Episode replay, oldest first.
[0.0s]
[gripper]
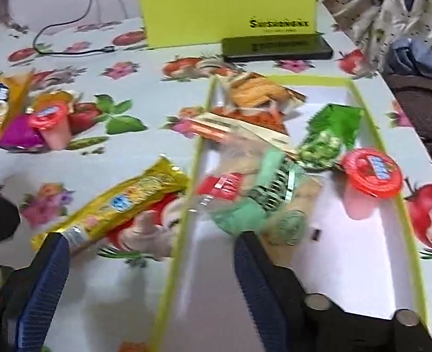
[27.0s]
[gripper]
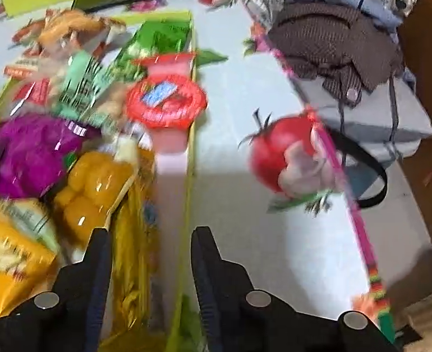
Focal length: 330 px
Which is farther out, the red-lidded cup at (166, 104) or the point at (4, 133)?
the red-lidded cup at (166, 104)
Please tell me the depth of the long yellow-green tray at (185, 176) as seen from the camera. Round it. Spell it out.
twenty centimetres
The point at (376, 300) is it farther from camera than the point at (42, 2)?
nope
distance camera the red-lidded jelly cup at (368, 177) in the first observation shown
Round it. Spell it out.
twenty-one centimetres
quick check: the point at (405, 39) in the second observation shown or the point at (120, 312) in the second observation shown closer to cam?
the point at (120, 312) in the second observation shown
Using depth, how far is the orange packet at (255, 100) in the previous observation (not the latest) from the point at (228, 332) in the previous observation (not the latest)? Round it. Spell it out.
seventeen centimetres
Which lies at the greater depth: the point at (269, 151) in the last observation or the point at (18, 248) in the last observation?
the point at (269, 151) in the last observation
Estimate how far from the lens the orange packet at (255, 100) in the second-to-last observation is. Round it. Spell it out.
twenty-five centimetres
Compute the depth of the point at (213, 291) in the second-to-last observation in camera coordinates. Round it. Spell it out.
twenty-one centimetres
